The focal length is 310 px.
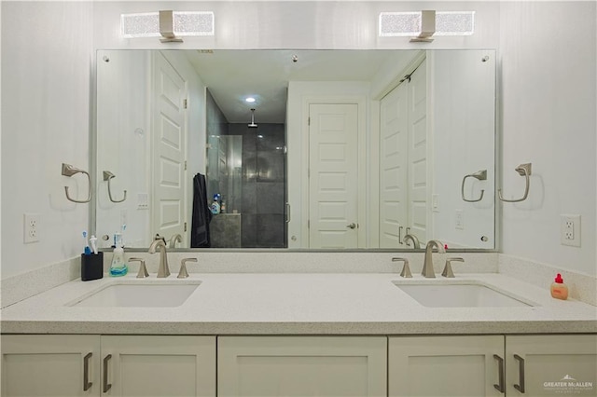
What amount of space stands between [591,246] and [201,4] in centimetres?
197

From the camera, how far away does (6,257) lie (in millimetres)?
1062

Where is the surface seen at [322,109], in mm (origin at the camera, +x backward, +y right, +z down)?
(-1613, 125, -466)

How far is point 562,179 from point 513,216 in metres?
0.33

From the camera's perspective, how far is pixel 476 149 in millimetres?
1565

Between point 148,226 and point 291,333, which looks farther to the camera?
point 148,226

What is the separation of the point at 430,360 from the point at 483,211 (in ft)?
3.00

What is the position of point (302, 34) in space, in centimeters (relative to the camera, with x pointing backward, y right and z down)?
(-159, 2, -85)

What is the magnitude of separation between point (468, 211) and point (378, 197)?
0.46 meters

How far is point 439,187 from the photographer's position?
5.19 ft

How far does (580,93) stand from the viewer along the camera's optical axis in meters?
1.10

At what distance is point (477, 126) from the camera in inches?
61.8

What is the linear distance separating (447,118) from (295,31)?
906 millimetres

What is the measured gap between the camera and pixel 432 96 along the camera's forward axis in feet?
5.19

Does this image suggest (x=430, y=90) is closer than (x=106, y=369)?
No

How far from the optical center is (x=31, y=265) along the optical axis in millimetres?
1165

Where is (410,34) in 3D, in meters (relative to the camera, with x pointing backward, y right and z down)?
(-1.57, 0.57, -0.84)

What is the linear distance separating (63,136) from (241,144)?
767mm

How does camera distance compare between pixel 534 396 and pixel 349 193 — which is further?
pixel 349 193

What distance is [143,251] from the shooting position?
5.08 feet

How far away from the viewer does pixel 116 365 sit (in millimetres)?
956
